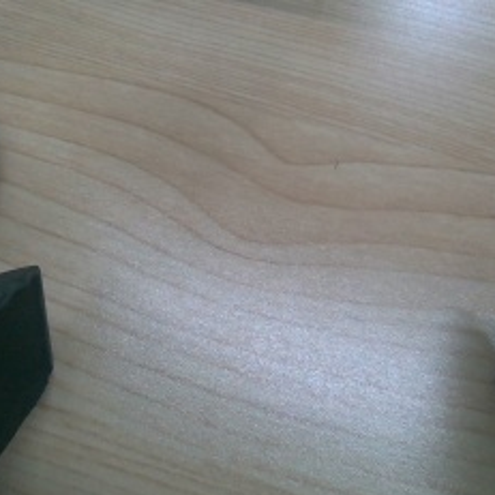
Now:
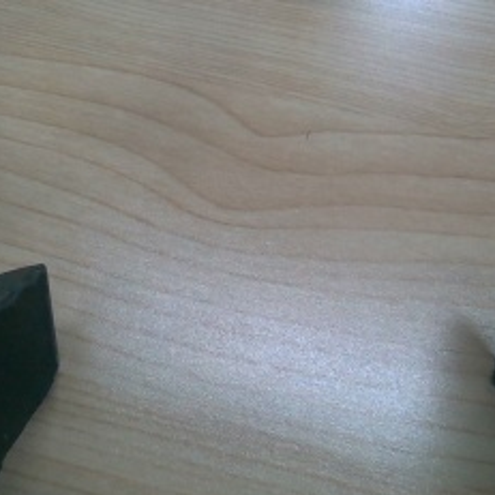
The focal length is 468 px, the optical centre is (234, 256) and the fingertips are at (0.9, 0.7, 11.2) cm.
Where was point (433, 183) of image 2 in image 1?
[467, 223]
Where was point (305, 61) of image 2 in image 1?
[336, 84]
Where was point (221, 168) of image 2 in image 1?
[244, 196]
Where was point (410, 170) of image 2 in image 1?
[443, 208]
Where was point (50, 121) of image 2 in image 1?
[69, 137]
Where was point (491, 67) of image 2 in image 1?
out of view
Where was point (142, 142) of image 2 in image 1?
[163, 165]
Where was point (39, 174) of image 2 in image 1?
[56, 194]
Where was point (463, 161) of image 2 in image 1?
out of view
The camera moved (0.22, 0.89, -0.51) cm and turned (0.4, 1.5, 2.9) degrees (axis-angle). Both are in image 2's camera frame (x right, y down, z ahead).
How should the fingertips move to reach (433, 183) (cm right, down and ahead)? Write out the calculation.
Same point in image 1: (467, 223)
Lens distortion: small
Corrected for the turn = (467, 223) rotated by (-0.4, -1.5, -2.9) degrees = (450, 215)
Disparity in y = 215 - 183 = 32 px
Pixels from centre = 215 - 256 = -41 px
Depth = (focal length × move down - pixels from centre × move ahead) / disparity = (468 × 0.89 - (-41) × (-0.51)) / 32 = (416.52 - 20.91) / 32 = 395.61 / 32 = 12.4 cm
Right of the camera = (x - centre x) × depth / focal length = (433 - 234) × 12.4 / 468 = 5.3 cm
Down from the camera = (y - centre y) × depth / focal length = (183 - 256) × 12.4 / 468 = -1.9 cm
From the fingertips = (right, down, depth) - fingertips = (5.3, -1.9, 12.4) - (0.9, 0.7, 11.2) = (4.4, -2.6, 1.2) cm
If I closed now, would that point be between the fingertips? no
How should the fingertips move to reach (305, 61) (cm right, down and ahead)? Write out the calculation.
Same point in image 1: (336, 84)
Lens distortion: small
Corrected for the turn = (336, 84) rotated by (-0.4, -1.5, -2.9) degrees = (314, 84)
Disparity in y = 84 - 61 = 23 px
Pixels from centre = 84 - 256 = -172 px
Depth = (focal length × move down - pixels from centre × move ahead) / disparity = (468 × 0.89 - (-172) × (-0.51)) / 23 = (416.52 - 87.72) / 23 = 328.8 / 23 = 14.3 cm
Right of the camera = (x - centre x) × depth / focal length = (305 - 234) × 14.3 / 468 = 2.2 cm
Down from the camera = (y - centre y) × depth / focal length = (61 - 256) × 14.3 / 468 = -6.0 cm
From the fingertips = (right, down, depth) - fingertips = (2.2, -6.0, 14.3) - (0.9, 0.7, 11.2) = (1.3, -6.7, 3.1) cm
If I closed now, would that point be between the fingertips? no
